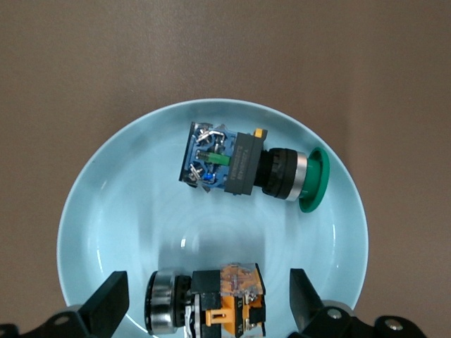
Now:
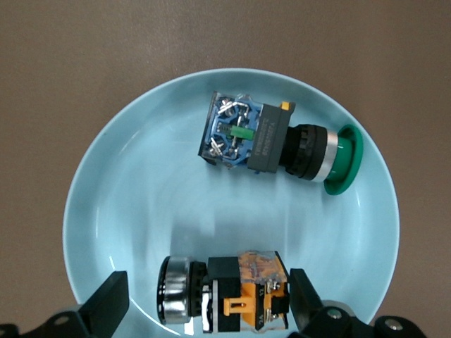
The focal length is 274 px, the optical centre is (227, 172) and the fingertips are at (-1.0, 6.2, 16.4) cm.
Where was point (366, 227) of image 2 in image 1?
[339, 240]
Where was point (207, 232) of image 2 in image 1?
[192, 248]
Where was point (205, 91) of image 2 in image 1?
[186, 119]
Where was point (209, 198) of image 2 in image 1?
[193, 216]
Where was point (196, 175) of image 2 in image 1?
[180, 195]
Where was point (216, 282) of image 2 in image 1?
[198, 296]
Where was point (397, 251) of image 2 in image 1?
[367, 260]
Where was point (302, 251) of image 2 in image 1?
[281, 262]
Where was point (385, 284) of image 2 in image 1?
[357, 292]
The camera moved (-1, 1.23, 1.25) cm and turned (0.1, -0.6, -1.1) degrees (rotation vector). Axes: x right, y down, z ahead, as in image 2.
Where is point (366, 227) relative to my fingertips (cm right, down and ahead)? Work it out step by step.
Same point in image 1: (339, 240)
Lens distortion: small
Without the rotation = (339, 240) rotated by (-0.1, 0.6, 1.1) degrees = (341, 243)
Parallax in x = 341 - 366 = -25 px
Pixels from centre = 341 - 227 = 114 px
Depth = (focal length * move right - pixels from centre * move ahead) / parallax = (274 * (-1) - 114 * 1.25) / (-25) = (-274 - 142.5) / (-25) = -416.5 / (-25) = 16.7 cm
Right of the camera = (x - centre x) * depth / focal length = (366 - 227) * 16.7 / 274 = 8.5 cm
Down from the camera = (y - centre y) * depth / focal length = (227 - 172) * 16.7 / 274 = 3.4 cm
Offset = (right, down, depth) - fingertips = (8.5, 3.4, 16.7) - (-1.0, 6.2, 16.4) = (9.5, -2.8, 0.3) cm
Between the fingers? no
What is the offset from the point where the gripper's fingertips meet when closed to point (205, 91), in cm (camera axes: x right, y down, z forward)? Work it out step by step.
Same point in image 1: (186, 119)
Lens distortion: small
Without the rotation = (186, 119) rotated by (-0.1, 0.6, 1.1) degrees = (190, 119)
Parallax in y = 119 - 91 = 28 px
Pixels from centre = 119 - 172 = -53 px
Depth = (focal length * move down - pixels from centre * move ahead) / parallax = (274 * 1.23 - (-53) * 1.25) / 28 = (337.02 - (-66.25)) / 28 = 403.27 / 28 = 14.4 cm
Right of the camera = (x - centre x) * depth / focal length = (205 - 227) * 14.4 / 274 = -1.2 cm
Down from the camera = (y - centre y) * depth / focal length = (91 - 172) * 14.4 / 274 = -4.3 cm
Offset = (right, down, depth) - fingertips = (-1.2, -4.3, 14.4) - (-1.0, 6.2, 16.4) = (-0.2, -10.5, -2.0) cm
Between the fingers? no
